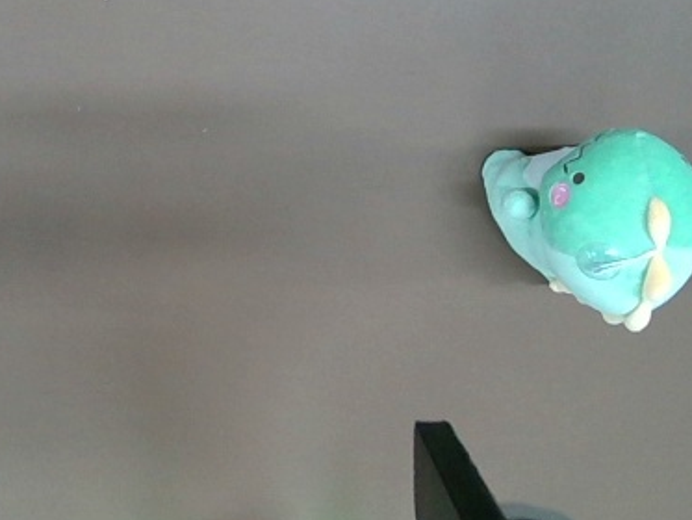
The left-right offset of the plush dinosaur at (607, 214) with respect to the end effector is 23.7cm right.
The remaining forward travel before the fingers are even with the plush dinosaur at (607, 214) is 28.4cm.
